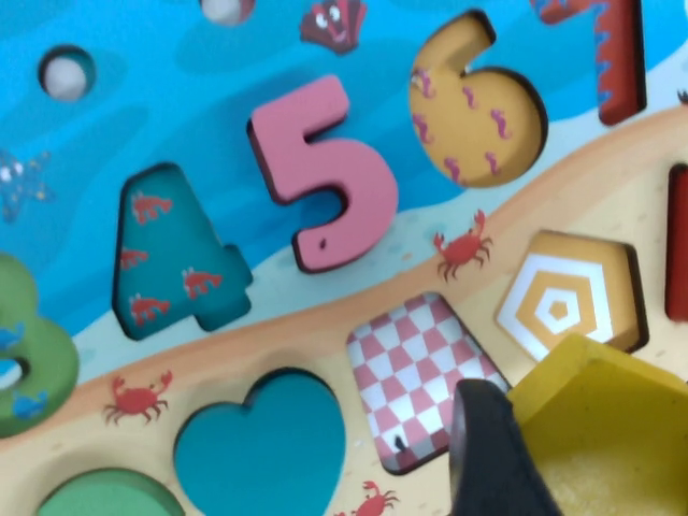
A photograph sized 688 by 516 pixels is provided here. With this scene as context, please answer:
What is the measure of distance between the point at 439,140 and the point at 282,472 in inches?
3.26

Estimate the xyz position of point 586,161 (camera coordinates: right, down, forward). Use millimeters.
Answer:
(56, -24, 154)

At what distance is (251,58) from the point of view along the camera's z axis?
14.7 centimetres

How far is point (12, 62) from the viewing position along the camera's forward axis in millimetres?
142

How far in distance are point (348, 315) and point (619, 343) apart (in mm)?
65

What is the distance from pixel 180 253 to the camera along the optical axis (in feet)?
0.48

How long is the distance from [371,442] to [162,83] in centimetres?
9.3

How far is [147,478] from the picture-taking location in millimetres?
141

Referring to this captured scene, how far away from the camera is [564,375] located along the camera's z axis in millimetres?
105

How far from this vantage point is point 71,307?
5.61 inches

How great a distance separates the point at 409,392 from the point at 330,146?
0.194 feet

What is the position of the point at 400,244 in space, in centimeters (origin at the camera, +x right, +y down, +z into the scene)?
(1.2, -0.4, 14.8)

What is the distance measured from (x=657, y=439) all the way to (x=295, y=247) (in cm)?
7.9

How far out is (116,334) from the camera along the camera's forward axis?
5.62 inches

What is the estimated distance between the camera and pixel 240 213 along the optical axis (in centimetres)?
14.6

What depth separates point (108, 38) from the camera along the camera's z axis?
0.14m

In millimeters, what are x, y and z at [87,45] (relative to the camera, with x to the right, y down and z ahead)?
(-56, -48, 143)
